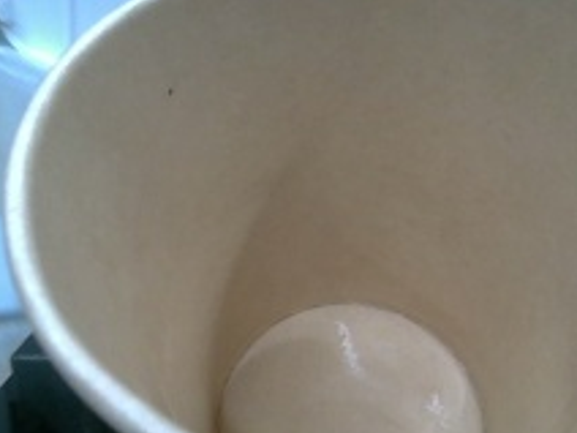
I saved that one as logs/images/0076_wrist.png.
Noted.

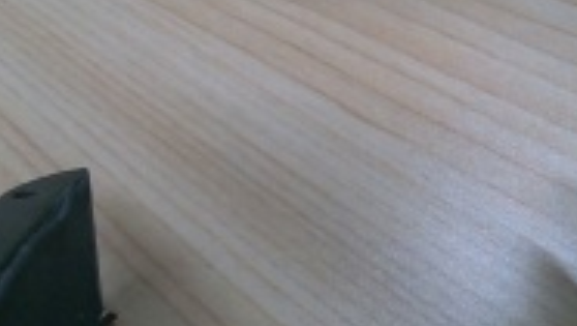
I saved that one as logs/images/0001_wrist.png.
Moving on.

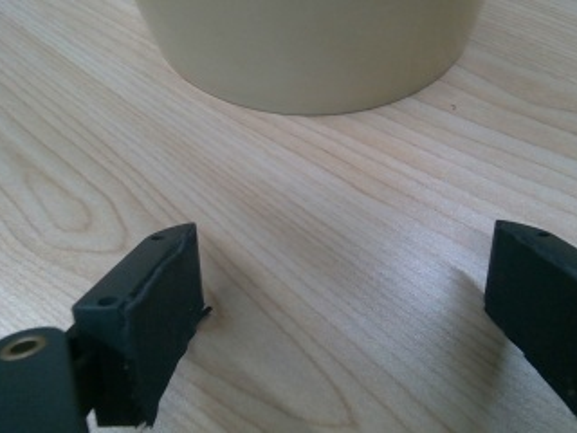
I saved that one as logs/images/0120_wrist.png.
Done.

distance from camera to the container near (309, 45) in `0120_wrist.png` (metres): 0.111
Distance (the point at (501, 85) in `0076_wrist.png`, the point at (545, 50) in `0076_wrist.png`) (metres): 0.009
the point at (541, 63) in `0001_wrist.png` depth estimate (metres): 0.127
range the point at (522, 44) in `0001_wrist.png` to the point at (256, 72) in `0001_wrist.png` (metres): 0.051
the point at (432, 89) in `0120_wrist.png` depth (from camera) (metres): 0.139
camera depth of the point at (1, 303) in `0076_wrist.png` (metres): 0.163
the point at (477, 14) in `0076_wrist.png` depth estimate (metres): 0.087
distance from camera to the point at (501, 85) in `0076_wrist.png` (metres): 0.091
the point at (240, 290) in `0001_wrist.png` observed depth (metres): 0.106
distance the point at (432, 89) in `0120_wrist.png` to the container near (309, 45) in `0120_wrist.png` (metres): 0.055
